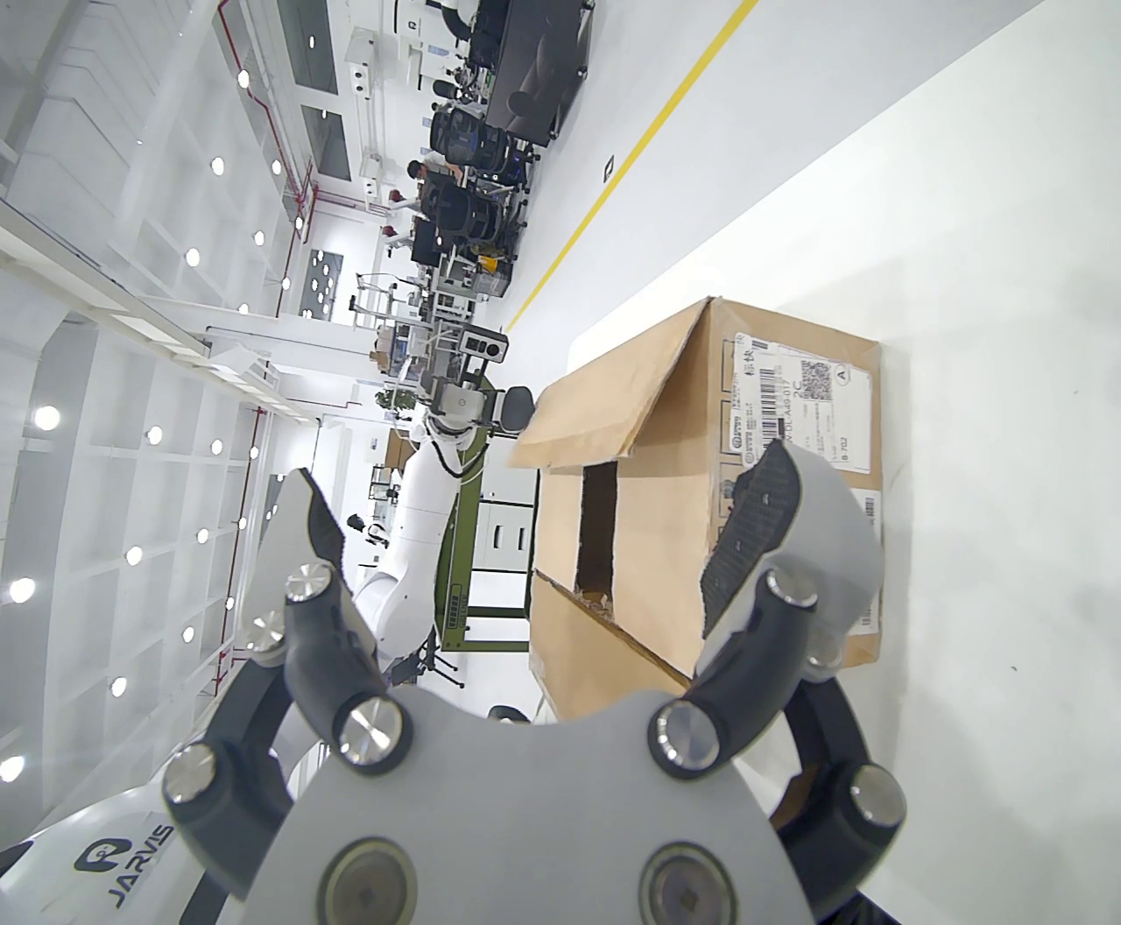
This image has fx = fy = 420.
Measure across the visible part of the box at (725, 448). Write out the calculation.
True size ≈ 36.4 cm
Edges: (552, 582), (867, 340)
Size in pixels = √((867 − 552)² + (582 − 340)²) = 397 px
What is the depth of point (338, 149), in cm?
588.4
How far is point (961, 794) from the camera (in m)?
0.22
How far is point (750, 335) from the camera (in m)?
0.26
